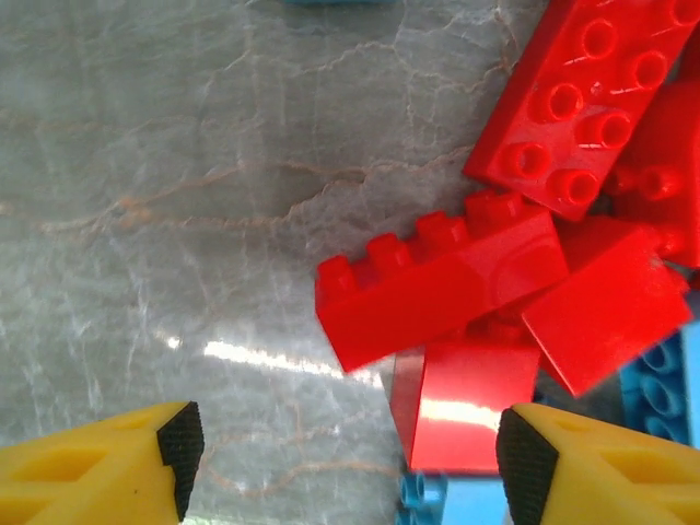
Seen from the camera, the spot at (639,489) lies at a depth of 6 cm.
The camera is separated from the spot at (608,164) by 12 cm.
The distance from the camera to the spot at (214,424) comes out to 15 cm.
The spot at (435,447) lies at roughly 12 cm from the camera.
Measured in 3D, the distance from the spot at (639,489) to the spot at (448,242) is 6 cm.
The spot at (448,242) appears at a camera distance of 11 cm.
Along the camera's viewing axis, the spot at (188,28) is 12 cm out.
